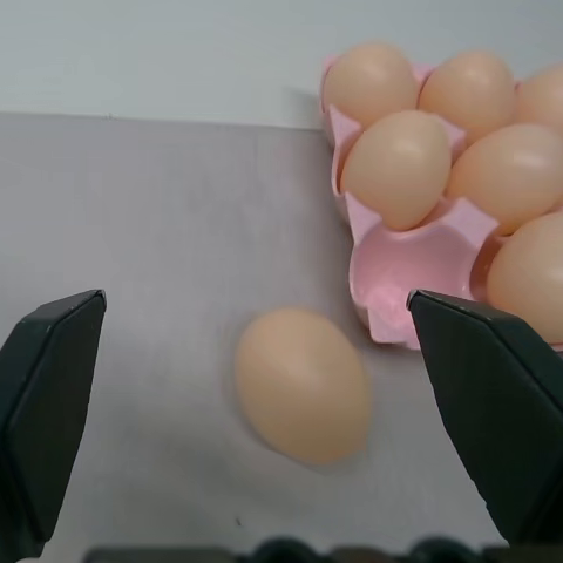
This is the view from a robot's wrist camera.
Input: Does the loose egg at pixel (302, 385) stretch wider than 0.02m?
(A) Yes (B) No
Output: (A) Yes
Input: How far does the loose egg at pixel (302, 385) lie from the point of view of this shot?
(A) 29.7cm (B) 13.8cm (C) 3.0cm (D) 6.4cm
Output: (B) 13.8cm
